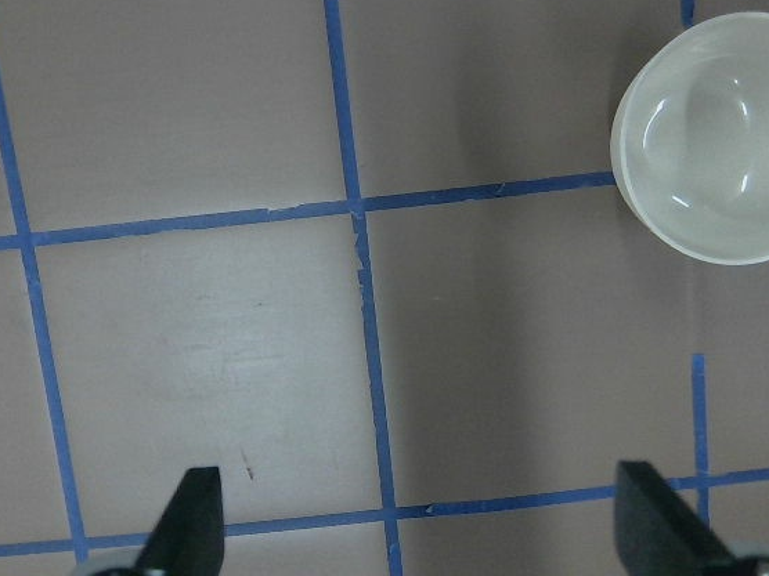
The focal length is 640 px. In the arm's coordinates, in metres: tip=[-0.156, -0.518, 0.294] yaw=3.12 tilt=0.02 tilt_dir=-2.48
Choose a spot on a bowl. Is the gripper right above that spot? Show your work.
Bowl: pixel (707, 141)
Where the gripper would land: (379, 282)
Error right in the picture ~ 0.235 m
Error up in the picture ~ 0.097 m
Picture right, in the arm's axes = (cos(yaw), sin(yaw)) = (cos(3.12), sin(3.12)) = (-1.000, 0.022)
Picture up, in the arm's axes = (-sin(yaw), cos(yaw)) = (-0.022, -1.000)
Move = error right * picture right + error up * picture up = 0.235 * (-1.000, 0.022) + 0.097 * (-0.022, -1.000) = (-0.237, -0.092) m
Goal = tip + move = (-0.156, -0.518) + (-0.237, -0.092) = (-0.393, -0.610) m
Distance to move = sqrt((-0.237)**2 + (-0.092)**2) = 0.254 m
Lined up (within 0.02 m)? 0.254 >= 0.02, so no
